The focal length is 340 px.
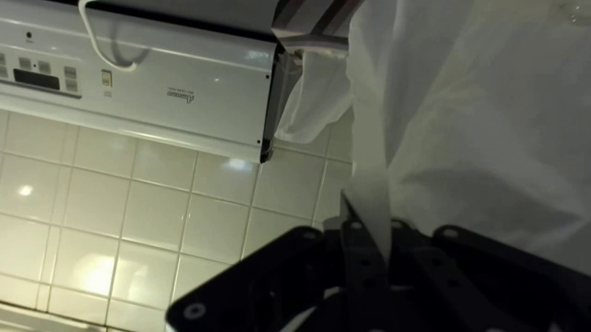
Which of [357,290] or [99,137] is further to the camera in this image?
[99,137]

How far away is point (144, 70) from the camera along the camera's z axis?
462 millimetres

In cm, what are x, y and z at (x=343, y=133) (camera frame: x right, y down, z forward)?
(7.9, -5.9, 57.3)

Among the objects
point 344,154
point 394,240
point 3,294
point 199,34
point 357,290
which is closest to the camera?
point 357,290

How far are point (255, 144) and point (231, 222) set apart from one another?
186 mm

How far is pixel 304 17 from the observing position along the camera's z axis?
0.259m

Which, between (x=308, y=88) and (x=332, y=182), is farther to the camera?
(x=332, y=182)

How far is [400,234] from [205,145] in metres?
0.412

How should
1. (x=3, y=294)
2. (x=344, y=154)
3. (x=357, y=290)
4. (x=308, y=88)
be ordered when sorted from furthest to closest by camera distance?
(x=3, y=294) > (x=344, y=154) > (x=308, y=88) > (x=357, y=290)

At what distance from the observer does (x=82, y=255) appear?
0.624 m

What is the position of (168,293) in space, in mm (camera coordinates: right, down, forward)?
(-234, 229, 618)

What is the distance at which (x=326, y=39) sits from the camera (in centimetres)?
26.2

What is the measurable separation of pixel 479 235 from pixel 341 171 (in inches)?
18.10

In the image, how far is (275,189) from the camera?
591 millimetres

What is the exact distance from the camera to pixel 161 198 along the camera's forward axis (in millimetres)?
609

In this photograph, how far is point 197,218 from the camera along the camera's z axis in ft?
1.990

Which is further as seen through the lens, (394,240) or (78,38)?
(78,38)

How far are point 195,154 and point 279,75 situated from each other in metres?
0.214

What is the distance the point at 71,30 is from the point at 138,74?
10.1 cm

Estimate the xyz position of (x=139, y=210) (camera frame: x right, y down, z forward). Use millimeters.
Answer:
(-286, 78, 613)

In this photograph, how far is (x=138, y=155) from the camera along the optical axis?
0.606 metres

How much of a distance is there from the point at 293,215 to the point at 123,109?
12.37 inches

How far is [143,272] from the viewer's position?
0.619 m
